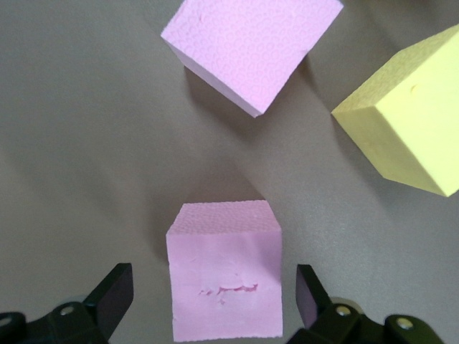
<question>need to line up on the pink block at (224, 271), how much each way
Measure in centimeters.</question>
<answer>Right: 0.6 centimetres / up: 1.3 centimetres</answer>
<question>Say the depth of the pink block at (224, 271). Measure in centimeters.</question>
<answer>About 14.5 centimetres</answer>
